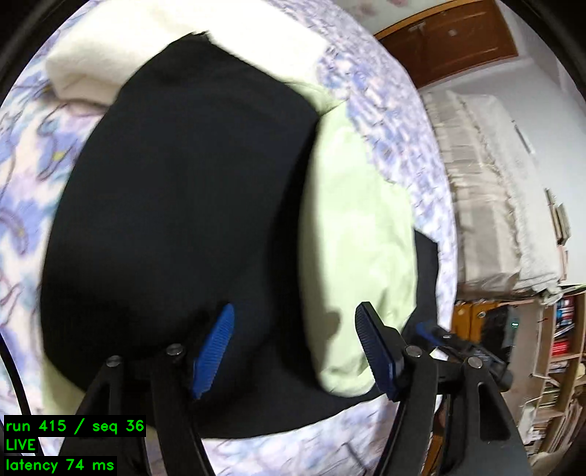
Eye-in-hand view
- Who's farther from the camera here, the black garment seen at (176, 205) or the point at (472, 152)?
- the point at (472, 152)
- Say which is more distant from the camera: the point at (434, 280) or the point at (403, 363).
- the point at (434, 280)
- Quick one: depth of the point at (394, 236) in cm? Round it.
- 26 cm
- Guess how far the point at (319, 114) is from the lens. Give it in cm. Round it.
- 18 cm
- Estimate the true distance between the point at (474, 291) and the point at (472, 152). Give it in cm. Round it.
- 85 cm
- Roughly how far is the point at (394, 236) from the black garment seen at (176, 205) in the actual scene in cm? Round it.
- 25 cm
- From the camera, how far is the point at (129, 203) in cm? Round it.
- 10 cm
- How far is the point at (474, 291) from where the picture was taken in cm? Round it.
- 98 cm
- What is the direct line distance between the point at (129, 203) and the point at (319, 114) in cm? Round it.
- 17 cm
